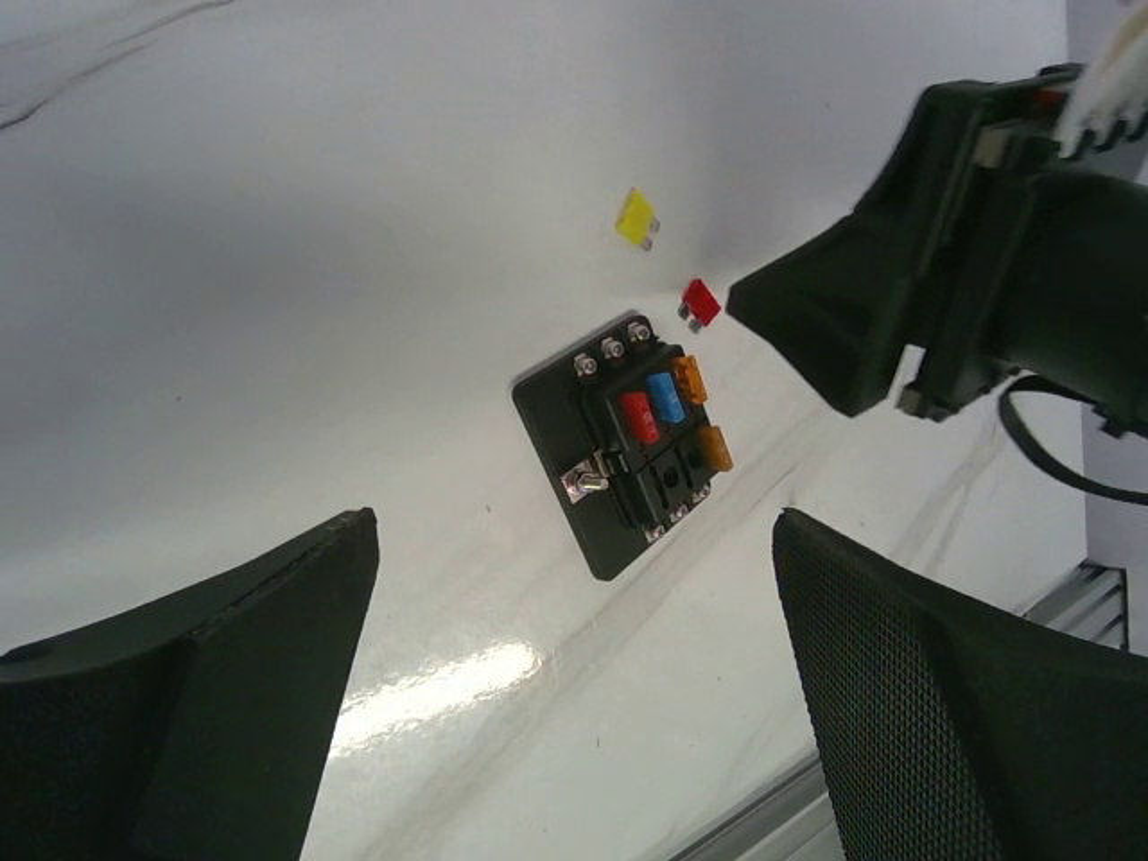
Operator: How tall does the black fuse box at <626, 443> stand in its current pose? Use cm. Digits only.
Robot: 2.6
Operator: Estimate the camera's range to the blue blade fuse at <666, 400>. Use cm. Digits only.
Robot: 26.2
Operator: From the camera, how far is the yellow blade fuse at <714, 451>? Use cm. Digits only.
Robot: 28.3
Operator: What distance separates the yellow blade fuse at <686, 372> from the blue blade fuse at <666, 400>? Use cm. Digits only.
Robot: 1.5
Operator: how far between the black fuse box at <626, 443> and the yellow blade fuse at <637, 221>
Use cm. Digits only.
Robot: 9.5
